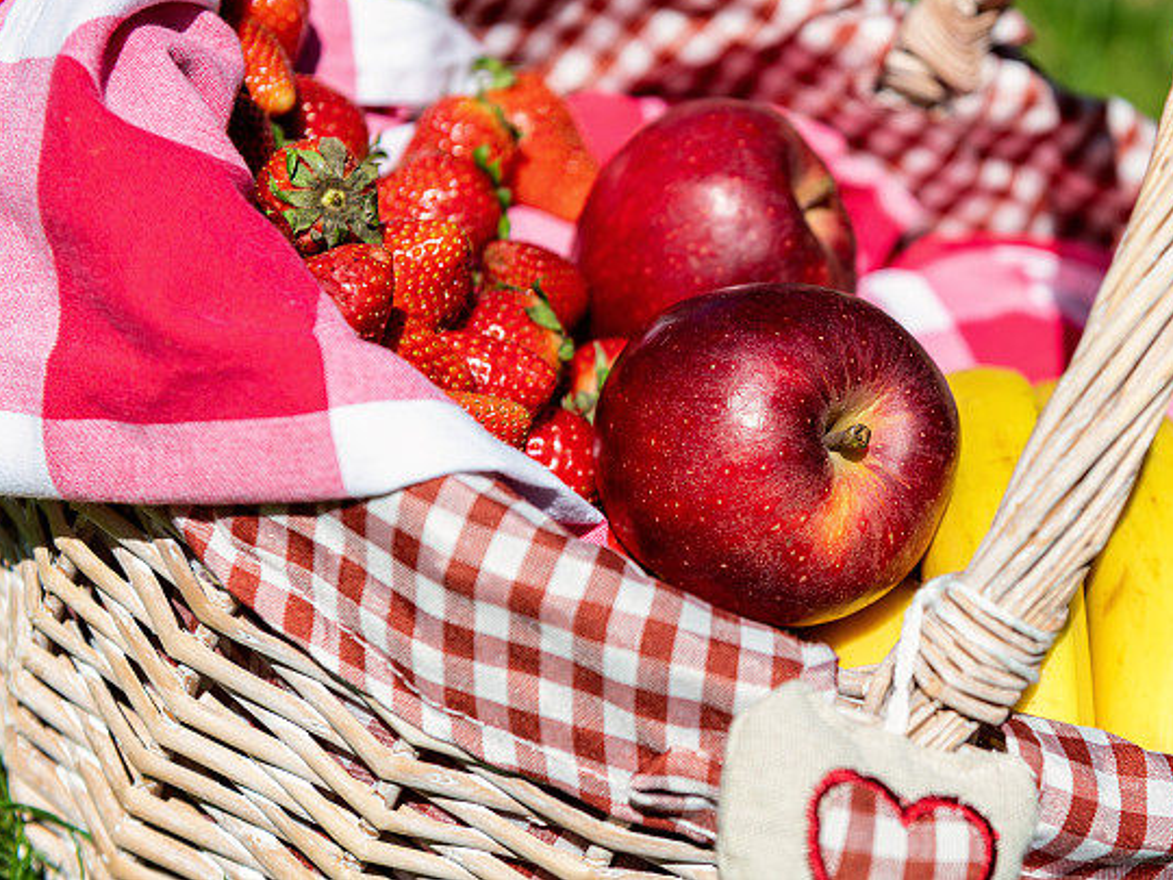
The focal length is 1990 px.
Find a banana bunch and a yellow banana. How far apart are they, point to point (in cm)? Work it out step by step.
Banana bunch: pixel (1126, 598), depth ~ 47.6 cm
Yellow banana: pixel (974, 511), depth ~ 48.5 cm
Gap in the image plane ~ 4.1 cm
Depth gap = 48.5 - 47.6 = 0.9 cm
Distance = sqrt(gap in the image plane**2 + depth gap**2) = sqrt(4.1**2 + 0.9**2) = 4.2 cm
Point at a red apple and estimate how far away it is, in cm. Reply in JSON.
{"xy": [778, 450], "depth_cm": 43.7}
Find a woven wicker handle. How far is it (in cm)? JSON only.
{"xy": [1152, 244], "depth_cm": 40.3}
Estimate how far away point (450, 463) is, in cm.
40.2
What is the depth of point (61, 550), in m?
0.46
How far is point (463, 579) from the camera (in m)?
0.40
